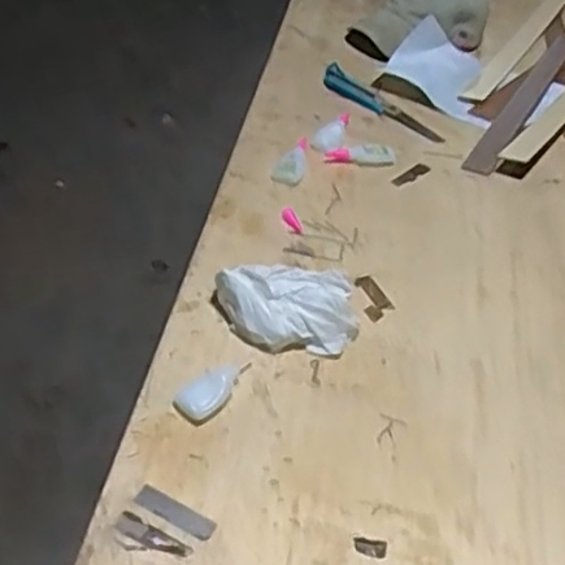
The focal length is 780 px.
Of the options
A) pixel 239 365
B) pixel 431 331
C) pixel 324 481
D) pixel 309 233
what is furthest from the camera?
pixel 309 233

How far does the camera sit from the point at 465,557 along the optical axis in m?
0.712

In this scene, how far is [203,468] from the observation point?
2.420ft

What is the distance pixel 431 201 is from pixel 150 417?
1.778 feet

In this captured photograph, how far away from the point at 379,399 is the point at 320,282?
0.150 m

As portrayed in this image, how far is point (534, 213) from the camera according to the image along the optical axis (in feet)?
3.621

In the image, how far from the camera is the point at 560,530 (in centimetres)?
74.3

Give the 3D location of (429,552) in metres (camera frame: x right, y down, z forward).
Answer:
(0.133, 0.245, 0.711)

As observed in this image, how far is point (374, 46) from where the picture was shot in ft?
4.648

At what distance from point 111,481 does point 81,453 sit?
1108 millimetres

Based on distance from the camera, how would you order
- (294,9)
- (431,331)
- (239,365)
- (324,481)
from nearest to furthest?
(324,481) < (239,365) < (431,331) < (294,9)

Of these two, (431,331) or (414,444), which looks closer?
(414,444)

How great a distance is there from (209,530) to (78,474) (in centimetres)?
109.7

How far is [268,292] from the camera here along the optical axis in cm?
86.3

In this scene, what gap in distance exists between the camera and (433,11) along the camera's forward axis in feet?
4.352

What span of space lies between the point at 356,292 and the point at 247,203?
8.65 inches

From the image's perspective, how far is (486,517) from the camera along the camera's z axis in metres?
0.745

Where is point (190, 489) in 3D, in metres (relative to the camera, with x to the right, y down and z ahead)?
(-0.086, 0.192, 0.719)

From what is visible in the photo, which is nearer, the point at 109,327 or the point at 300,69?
the point at 300,69

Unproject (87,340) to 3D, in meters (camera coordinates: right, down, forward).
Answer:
(-0.517, 0.155, 2.037)

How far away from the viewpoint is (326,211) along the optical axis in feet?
3.507

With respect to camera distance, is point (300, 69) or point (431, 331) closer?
point (431, 331)

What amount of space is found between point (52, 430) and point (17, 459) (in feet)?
0.368
